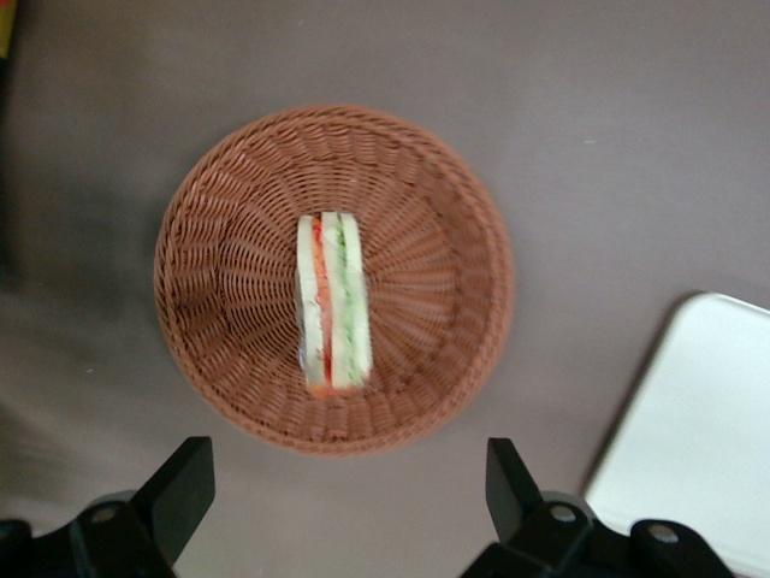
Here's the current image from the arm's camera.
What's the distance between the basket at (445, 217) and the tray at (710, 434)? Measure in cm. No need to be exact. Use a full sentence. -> The estimated distance from the tray to the basket is 35 centimetres.
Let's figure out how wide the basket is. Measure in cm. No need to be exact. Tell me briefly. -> The estimated width of the basket is 29 centimetres.
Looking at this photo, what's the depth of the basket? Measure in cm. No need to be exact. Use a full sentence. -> The z-distance from the camera to the basket is 40 centimetres.
